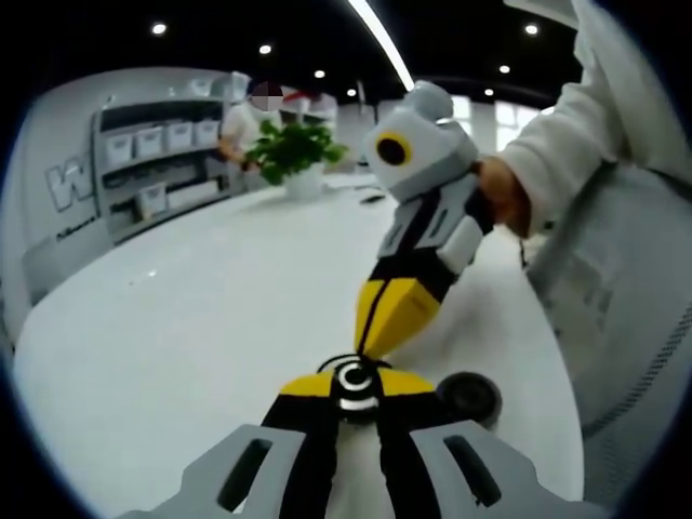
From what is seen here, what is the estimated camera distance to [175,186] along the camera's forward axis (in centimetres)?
194.9

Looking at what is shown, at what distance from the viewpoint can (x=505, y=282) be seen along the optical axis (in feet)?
0.76

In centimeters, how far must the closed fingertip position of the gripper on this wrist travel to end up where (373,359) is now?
1.2

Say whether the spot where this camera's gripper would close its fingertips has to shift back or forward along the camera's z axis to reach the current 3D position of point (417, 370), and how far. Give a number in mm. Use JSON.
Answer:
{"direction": "forward", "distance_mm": 27}

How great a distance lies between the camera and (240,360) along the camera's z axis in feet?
0.50

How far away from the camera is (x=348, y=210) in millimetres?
580

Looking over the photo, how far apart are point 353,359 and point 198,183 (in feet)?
9.81

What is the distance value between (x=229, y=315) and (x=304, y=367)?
10.7 cm

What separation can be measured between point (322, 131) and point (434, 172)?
712mm

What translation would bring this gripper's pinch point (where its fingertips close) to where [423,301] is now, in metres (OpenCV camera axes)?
(0.035, -0.040, 0.000)

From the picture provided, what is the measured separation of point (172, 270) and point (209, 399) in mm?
295

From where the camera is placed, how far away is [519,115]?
309.5 cm

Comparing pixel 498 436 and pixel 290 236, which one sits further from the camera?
pixel 290 236

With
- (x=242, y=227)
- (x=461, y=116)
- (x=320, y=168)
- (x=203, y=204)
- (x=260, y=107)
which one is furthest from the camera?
(x=461, y=116)

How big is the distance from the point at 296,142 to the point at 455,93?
496.8cm

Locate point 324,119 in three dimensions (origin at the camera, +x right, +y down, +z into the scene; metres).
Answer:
(-0.488, -2.746, 3.684)

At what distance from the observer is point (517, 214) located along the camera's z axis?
17.0cm

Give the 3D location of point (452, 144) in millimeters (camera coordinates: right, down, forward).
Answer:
(66, -78, 124)

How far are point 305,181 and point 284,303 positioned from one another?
63.9 cm

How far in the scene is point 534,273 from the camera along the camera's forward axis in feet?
0.78

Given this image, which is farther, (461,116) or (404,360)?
(461,116)

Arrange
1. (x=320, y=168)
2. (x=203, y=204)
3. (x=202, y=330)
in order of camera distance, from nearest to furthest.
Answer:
(x=202, y=330)
(x=320, y=168)
(x=203, y=204)

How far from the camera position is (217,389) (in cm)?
12.5

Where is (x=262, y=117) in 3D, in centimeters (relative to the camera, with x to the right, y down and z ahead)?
(-61.5, -102.8, 126.8)

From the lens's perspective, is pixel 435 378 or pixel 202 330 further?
pixel 202 330

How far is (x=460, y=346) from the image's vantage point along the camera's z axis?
0.16m

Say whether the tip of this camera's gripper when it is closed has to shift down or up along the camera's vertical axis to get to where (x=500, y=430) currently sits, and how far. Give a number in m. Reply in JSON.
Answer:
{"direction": "down", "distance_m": 0.039}
